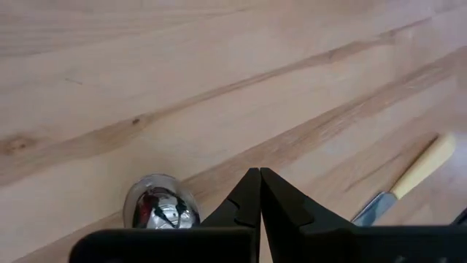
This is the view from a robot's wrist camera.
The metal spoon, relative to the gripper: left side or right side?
left
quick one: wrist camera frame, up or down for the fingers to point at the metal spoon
down
